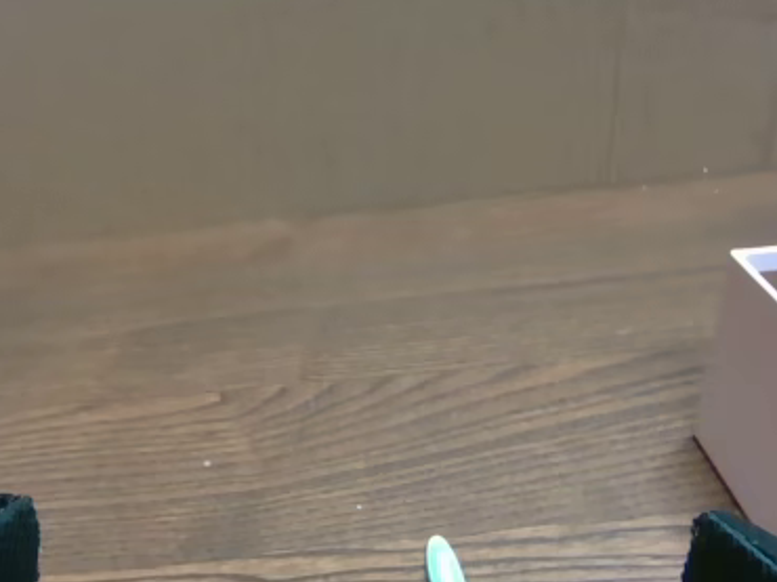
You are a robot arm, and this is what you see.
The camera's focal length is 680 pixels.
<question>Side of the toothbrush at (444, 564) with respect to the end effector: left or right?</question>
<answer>Right.</answer>
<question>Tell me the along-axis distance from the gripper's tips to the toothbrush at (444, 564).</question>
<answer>13.3 cm.</answer>
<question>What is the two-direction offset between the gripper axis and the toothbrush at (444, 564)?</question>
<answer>3.6 cm to the right; 15.2 cm down.</answer>
